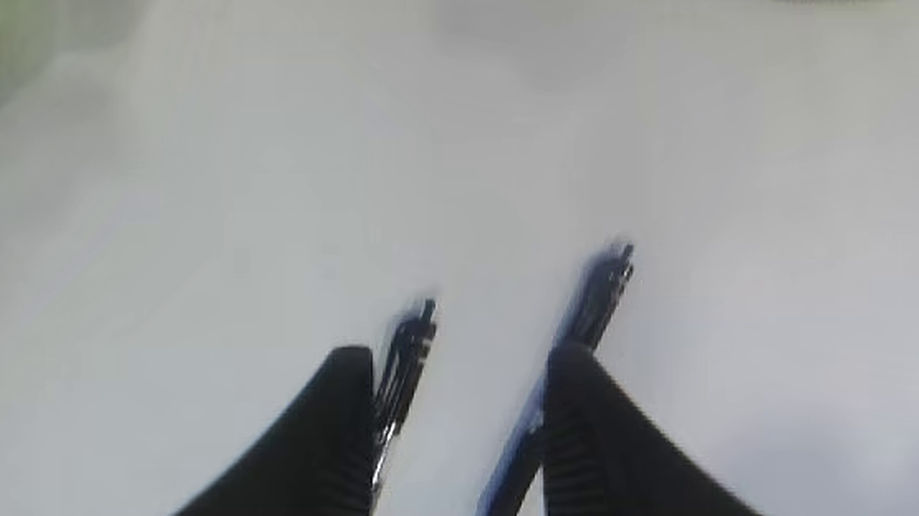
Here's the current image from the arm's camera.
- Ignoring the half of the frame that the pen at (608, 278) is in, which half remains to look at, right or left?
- Left
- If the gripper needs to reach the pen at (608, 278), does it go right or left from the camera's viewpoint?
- Right
